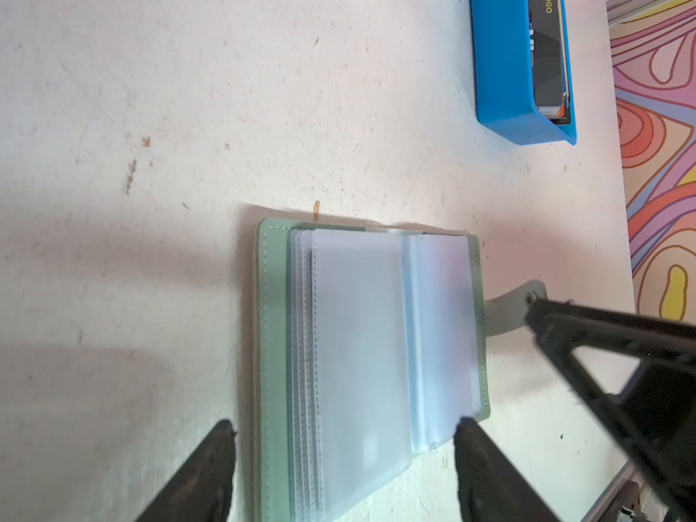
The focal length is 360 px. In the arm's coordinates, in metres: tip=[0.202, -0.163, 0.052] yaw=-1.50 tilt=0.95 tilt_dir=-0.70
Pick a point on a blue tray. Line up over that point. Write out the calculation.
Blue tray: at (506, 110)
Spot straight below the gripper: (262, 412)
Error right in the image ≈ 0.167 m
Error up in the image ≈ 0.151 m
Image right, in the arm's axes = (cos(yaw), sin(yaw)) = (cos(-1.50), sin(-1.50)) = (0.071, -0.997)
Image up, in the arm's axes = (-sin(yaw), cos(yaw)) = (0.997, 0.071)
Move = error right · image right + error up · image up = 0.167 · (0.071, -0.997) + 0.151 · (0.997, 0.071) = (0.162, -0.156) m
New position = tip + move = (0.202, -0.163) + (0.162, -0.156) = (0.364, -0.319) m
Length of the move = √(0.162² + (-0.156)²) = 0.225 m
Lined up before moving (within 0.02 m)? 0.225 ≥ 0.02, so no
